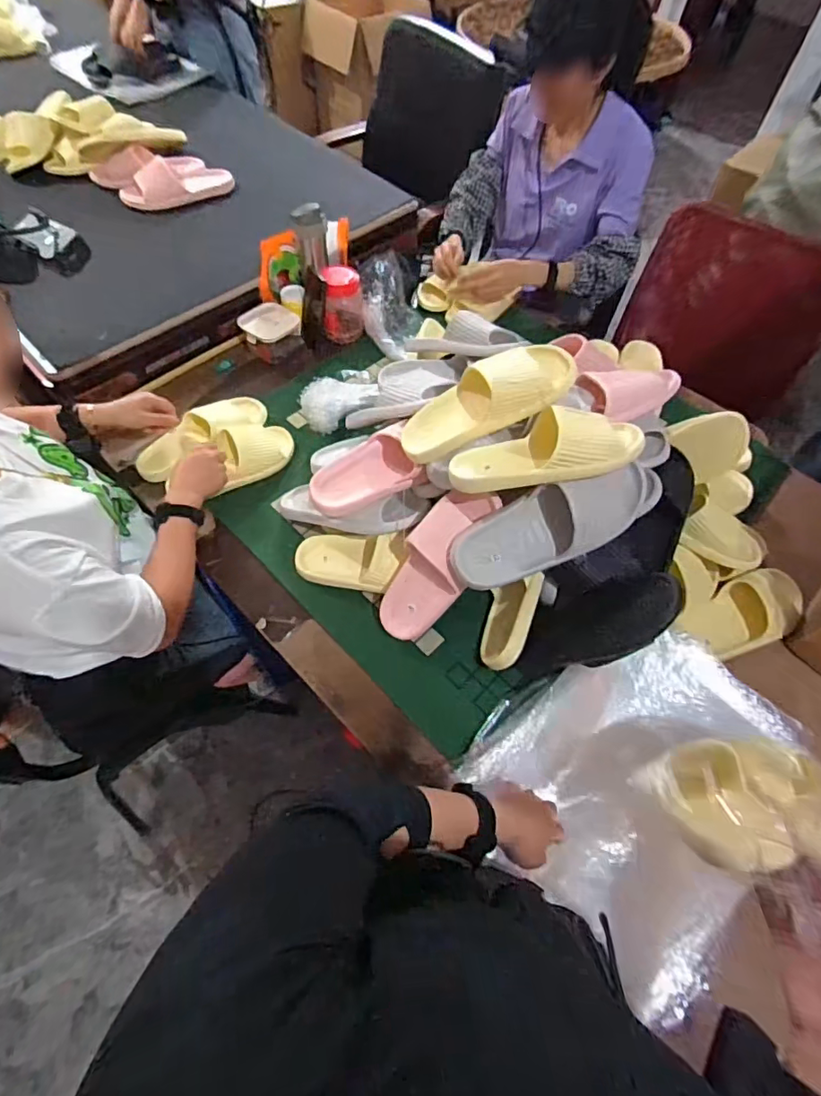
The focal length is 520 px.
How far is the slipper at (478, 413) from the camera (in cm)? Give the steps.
Edges: (401, 443), (574, 361)
True span across the line of sight ≈ 25.7 cm
Span in pixels = √((574 - 401)² + (443 - 361)²) = 191 px
Distance from the camera = focal length × true span / span in pixels = 520 × 25.7 / 191 = 70.0 cm
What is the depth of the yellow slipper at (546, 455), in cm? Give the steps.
Edges: (448, 464), (644, 435)
True span across the line of sight ≈ 25.0 cm
Span in pixels = √((644 - 448)² + (464 - 435)²) = 198 px
Distance from the camera = focal length × true span / span in pixels = 520 × 25.0 / 198 = 65.7 cm
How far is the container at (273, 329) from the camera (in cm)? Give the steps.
Edges: (257, 305), (288, 356)
True span across the line of sight ≈ 12.9 cm
Span in pixels = √((288 - 257)² + (356 - 305)²) = 60 px
Distance from the camera = focal length × true span / span in pixels = 520 × 12.9 / 60 = 111.8 cm
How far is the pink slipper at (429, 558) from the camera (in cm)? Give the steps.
Edges: (467, 495), (400, 641)
True span across the line of sight ≈ 23.0 cm
Span in pixels = √((467 - 400)² + (641 - 495)²) = 161 px
Distance from the camera = focal length × true span / span in pixels = 520 × 23.0 / 161 = 74.3 cm
